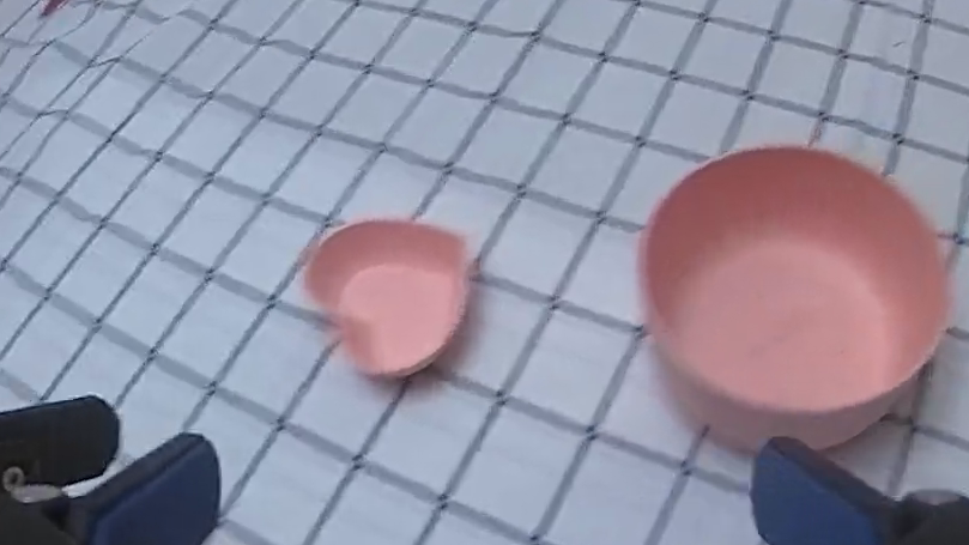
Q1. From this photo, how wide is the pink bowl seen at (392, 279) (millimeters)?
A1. I'd estimate 64 mm.

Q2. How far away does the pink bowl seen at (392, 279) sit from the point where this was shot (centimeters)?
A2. Roughly 38.4 cm.

